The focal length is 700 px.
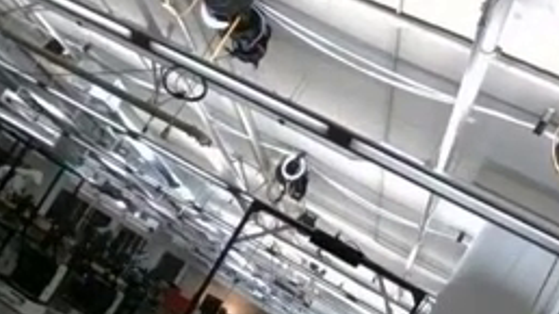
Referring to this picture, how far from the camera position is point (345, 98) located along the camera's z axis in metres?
4.70

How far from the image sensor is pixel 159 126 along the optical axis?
17.199ft

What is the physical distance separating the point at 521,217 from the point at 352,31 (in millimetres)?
1408

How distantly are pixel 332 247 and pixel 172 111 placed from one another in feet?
7.39

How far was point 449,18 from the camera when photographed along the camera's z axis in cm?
363.8

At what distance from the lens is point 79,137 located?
5.16m

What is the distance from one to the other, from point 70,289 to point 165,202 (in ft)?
3.15

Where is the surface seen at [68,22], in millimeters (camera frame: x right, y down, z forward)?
(-1591, -1011, 5215)

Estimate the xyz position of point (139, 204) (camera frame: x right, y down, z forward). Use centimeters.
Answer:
(-103.2, 34.8, 507.3)

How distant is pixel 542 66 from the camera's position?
3.60 m

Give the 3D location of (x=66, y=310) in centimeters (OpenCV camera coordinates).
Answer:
(-146.6, 105.3, 459.5)

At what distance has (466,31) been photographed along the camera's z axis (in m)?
3.65

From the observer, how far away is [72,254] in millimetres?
4739

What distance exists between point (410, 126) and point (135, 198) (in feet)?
6.48

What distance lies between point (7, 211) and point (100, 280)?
83.6cm

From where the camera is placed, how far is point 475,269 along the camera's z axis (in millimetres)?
3422

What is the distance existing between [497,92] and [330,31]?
38.21 inches

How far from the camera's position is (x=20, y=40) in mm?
5106
